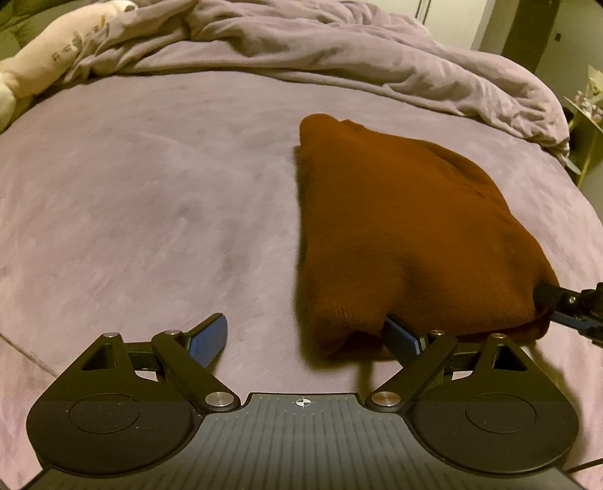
Depth to the mauve plush bedspread at (151, 195), please. Answer in centimeters.
24.0 cm
How far away does the surface at (330, 185) sit from the point where this was shot? Answer in centimeters.
20.2 cm
Distance from camera to the surface at (459, 98) minus distance to the surface at (432, 226): what is it? Answer in centimeters.
31.8 cm
Is the rust-brown knitted garment at (407, 233) further away from the camera than the surface at (165, 197)? Reply YES or NO.
NO
Give an estimate of the distance between the rust-brown knitted garment at (407, 233) and the mauve plush bedspread at (151, 195). Answer in centimeters.
22.7 cm
